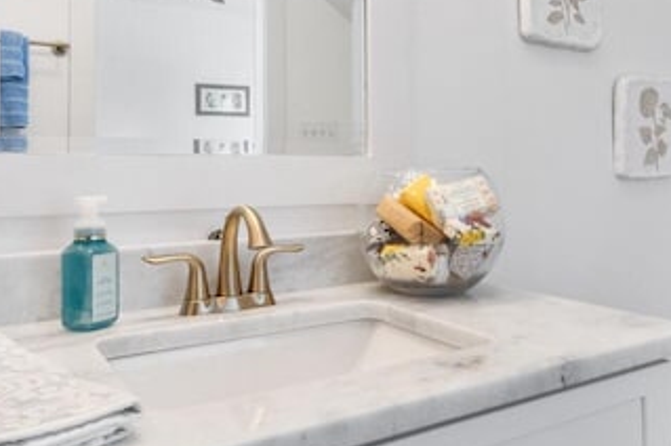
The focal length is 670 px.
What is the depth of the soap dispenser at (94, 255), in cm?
88.7
